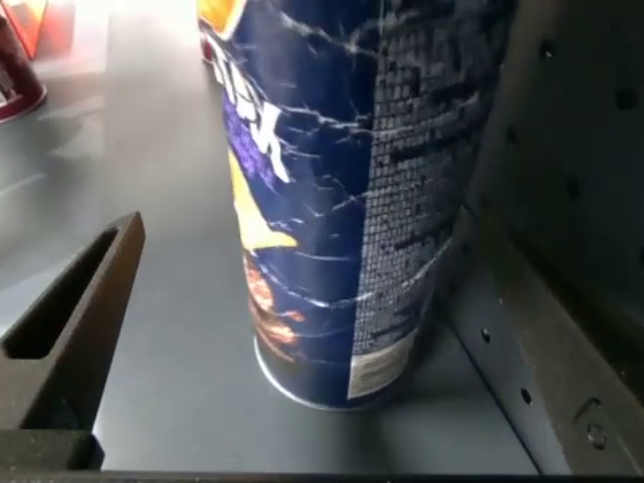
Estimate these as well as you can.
- Estimate the distance from the camera to the spot at pixel 160,231.
- 24.5 centimetres
- What's the range from the camera to the spot at pixel 191,73?
- 35.8 centimetres
- Given the spot at pixel 535,413 and the spot at pixel 521,250, return the one farther from the camera.
- The spot at pixel 535,413
- Does the spot at pixel 381,57 lie beyond 3 centimetres of the camera? (Y/N)
- Y
